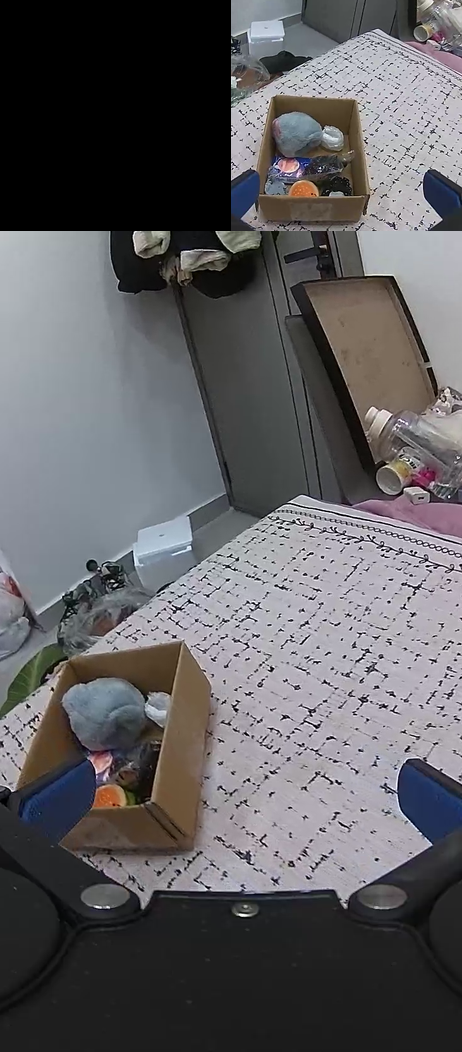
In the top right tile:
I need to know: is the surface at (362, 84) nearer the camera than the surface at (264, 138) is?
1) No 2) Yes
1
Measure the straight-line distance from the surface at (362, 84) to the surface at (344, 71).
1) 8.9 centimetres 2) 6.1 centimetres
2
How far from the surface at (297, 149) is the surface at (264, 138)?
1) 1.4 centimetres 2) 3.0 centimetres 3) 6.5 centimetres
3
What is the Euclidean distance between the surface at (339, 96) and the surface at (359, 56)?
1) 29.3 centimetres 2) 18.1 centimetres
2
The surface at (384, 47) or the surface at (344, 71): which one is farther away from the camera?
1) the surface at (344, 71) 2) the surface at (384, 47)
2
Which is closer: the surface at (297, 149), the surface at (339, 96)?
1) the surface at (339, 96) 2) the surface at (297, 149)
2
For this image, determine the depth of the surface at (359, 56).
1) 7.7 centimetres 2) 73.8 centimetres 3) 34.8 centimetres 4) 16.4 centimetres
2
